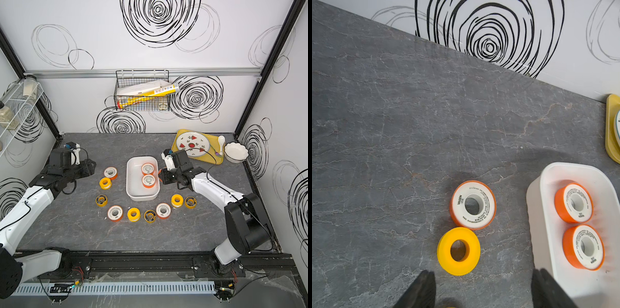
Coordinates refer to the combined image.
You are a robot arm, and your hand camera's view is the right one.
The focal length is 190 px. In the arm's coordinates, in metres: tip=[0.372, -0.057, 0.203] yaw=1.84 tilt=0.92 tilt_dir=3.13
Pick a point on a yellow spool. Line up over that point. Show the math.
Yellow spool: pixel (459, 250)
Spot straight below the gripper: (434, 264)
Gap right in the picture ≈ 0.034 m
Gap up in the picture ≈ 0.017 m
Picture right, in the arm's axes = (cos(yaw), sin(yaw)) = (cos(1.84), sin(1.84)) = (-0.266, 0.964)
Picture up, in the arm's axes = (-sin(yaw), cos(yaw)) = (-0.964, -0.266)
Move = gap right × picture right + gap up × picture up = 0.034 × (-0.266, 0.964) + 0.017 × (-0.964, -0.266) = (-0.025, 0.028) m
Goal = tip + move = (0.372, -0.057) + (-0.025, 0.028) = (0.347, -0.029) m
Distance to move = √((-0.025)² + 0.028²) = 0.038 m
Lined up before moving (within 0.02 m)? 0.038 ≥ 0.02, so no
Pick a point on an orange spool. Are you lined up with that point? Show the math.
Orange spool: pixel (472, 204)
Spot straight below the gripper: (434, 264)
Gap right in the picture ≈ 0.053 m
Gap up in the picture ≈ 0.083 m
Picture right, in the arm's axes = (cos(yaw), sin(yaw)) = (cos(1.84), sin(1.84)) = (-0.266, 0.964)
Picture up, in the arm's axes = (-sin(yaw), cos(yaw)) = (-0.964, -0.266)
Move = gap right × picture right + gap up × picture up = 0.053 × (-0.266, 0.964) + 0.083 × (-0.964, -0.266) = (-0.094, 0.029) m
Goal = tip + move = (0.372, -0.057) + (-0.094, 0.029) = (0.278, -0.028) m
Distance to move = √((-0.094)² + 0.029²) = 0.098 m
Lined up (within 0.02 m)? 0.098 ≥ 0.02, so no
